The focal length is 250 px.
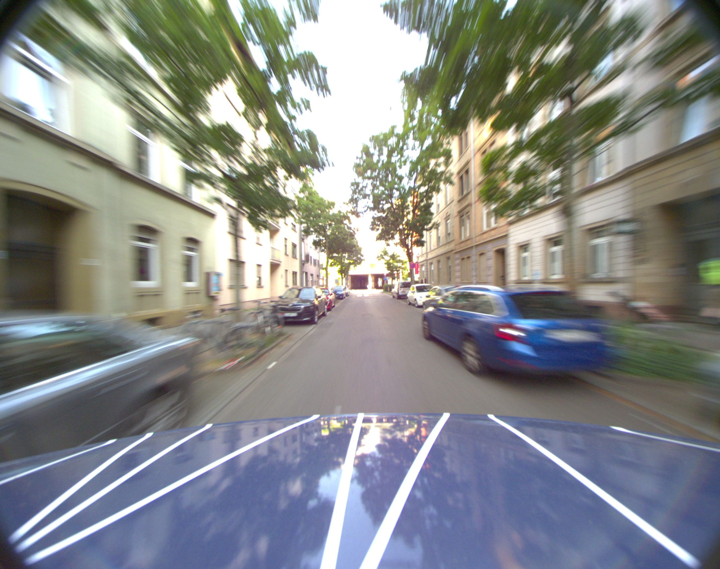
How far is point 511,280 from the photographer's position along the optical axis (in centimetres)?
1416

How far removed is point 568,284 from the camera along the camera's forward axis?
5.39 meters

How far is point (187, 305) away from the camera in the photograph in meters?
9.71

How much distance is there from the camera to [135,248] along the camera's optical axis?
303 inches

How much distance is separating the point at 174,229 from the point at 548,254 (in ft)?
50.1

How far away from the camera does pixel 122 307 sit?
704cm

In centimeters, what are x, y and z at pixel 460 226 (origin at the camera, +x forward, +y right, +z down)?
(2127, 832, -510)

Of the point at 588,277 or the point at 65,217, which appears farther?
the point at 588,277

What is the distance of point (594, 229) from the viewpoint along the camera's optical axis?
9005 millimetres

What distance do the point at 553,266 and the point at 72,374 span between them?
47.5ft

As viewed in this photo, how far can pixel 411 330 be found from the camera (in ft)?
30.4

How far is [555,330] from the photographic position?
326cm

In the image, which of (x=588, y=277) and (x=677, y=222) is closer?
(x=677, y=222)

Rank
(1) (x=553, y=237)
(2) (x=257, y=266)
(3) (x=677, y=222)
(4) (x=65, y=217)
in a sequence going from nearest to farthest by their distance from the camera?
(4) (x=65, y=217) < (3) (x=677, y=222) < (1) (x=553, y=237) < (2) (x=257, y=266)

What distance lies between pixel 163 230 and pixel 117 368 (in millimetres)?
8234

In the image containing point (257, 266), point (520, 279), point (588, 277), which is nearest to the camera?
point (588, 277)

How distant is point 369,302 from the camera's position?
2372cm

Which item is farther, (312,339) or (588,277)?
(588,277)

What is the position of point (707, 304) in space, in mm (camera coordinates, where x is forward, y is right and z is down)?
(6082, 8318, 400)

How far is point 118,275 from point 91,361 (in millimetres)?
6726

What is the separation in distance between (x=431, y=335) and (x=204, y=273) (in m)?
9.63

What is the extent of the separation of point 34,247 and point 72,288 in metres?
1.13

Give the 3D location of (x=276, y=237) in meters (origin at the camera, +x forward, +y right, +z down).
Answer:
(20.39, -6.84, -3.98)
